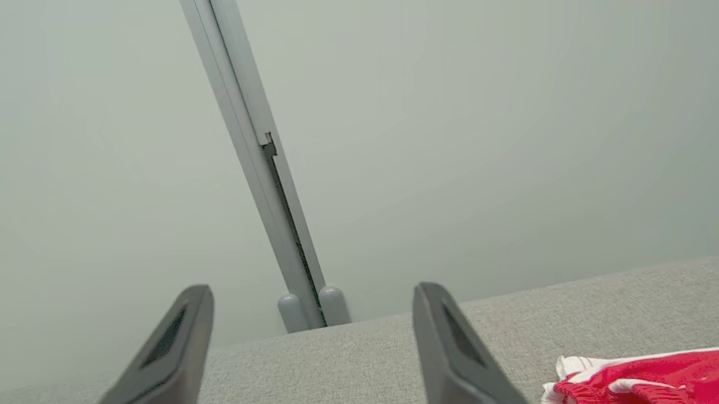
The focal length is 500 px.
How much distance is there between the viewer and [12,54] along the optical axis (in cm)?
67.7

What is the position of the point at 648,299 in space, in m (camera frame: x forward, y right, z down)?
(0.388, 0.215, 0.075)

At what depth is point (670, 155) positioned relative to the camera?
2.291ft

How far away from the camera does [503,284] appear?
760 millimetres

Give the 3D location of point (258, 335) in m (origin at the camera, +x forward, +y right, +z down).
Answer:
(0.805, -0.170, 0.225)

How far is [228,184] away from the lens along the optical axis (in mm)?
730

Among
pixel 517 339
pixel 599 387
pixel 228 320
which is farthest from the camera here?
pixel 228 320

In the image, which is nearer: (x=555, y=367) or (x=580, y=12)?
(x=555, y=367)

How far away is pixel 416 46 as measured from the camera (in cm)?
66.7

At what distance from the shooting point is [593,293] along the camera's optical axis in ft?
1.36

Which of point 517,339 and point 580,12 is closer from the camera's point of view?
point 517,339

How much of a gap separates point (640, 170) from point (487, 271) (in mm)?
238

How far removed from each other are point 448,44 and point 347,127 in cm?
16.4

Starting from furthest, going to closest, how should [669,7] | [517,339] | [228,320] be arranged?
[228,320], [669,7], [517,339]

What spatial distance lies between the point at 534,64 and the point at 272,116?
1.135 ft

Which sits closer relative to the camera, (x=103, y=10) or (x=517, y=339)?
(x=517, y=339)

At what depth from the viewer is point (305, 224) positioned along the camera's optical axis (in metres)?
0.74

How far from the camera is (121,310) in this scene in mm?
800

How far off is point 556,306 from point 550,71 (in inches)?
14.60

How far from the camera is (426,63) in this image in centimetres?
67.3

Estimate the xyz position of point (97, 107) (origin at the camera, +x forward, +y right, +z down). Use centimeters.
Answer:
(69.8, -38.2, -13.9)

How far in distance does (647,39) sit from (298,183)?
0.47 meters

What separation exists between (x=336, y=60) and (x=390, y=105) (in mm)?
92
